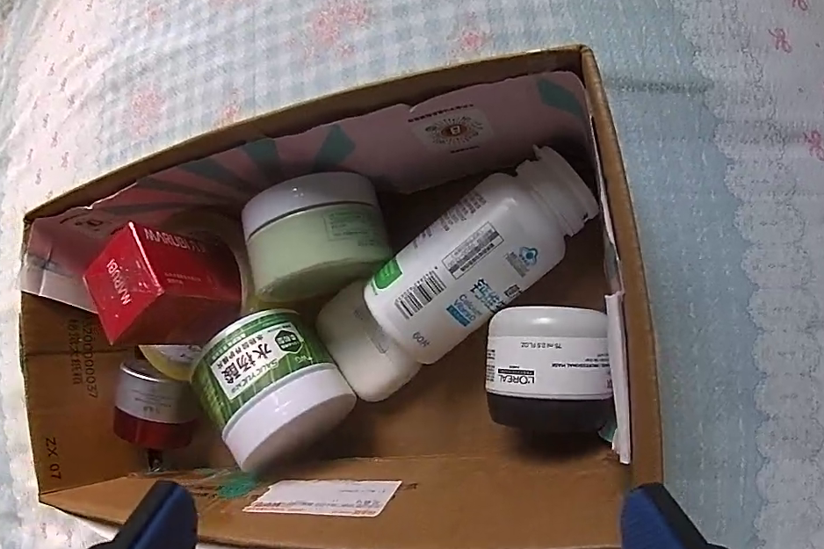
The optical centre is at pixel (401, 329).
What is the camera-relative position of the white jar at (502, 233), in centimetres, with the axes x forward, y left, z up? (21.2, -3.9, 4.4)
